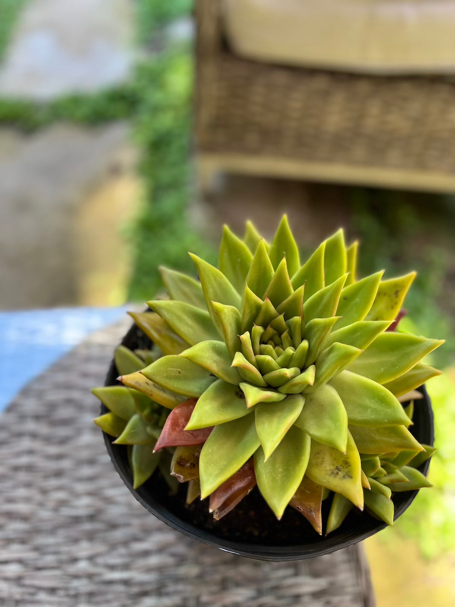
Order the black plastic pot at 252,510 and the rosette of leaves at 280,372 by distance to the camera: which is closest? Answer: The rosette of leaves
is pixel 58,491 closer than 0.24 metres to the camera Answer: No
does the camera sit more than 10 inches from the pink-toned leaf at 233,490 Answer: Yes
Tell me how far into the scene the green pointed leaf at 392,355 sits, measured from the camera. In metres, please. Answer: Roughly 0.408 metres
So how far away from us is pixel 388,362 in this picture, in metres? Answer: Roughly 0.407 metres
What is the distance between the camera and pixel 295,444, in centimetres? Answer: Roughly 39.3 centimetres
